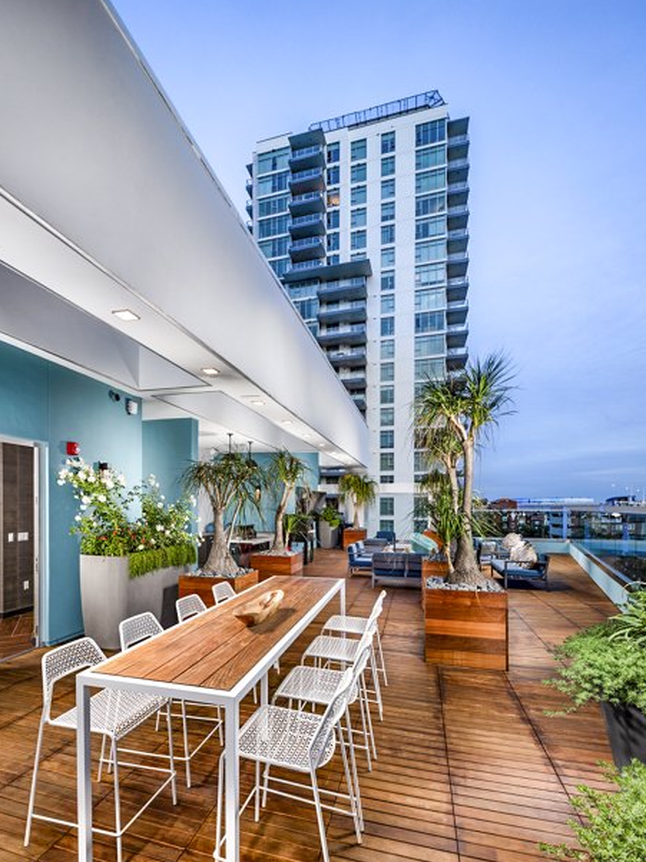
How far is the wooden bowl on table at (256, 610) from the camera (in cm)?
276.4
